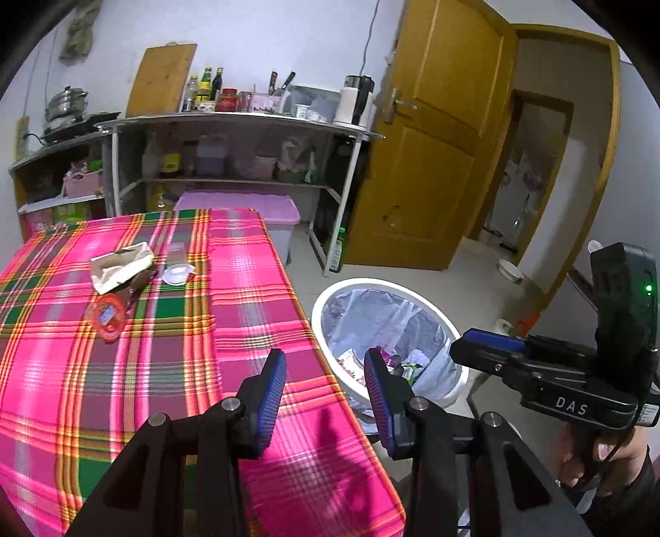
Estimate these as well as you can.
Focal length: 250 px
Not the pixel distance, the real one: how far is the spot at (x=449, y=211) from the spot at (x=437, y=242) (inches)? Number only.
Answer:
9
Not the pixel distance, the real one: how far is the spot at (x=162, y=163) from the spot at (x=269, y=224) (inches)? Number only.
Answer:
27
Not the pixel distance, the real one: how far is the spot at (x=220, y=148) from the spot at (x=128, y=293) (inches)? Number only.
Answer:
42
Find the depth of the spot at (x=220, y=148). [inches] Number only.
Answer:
40
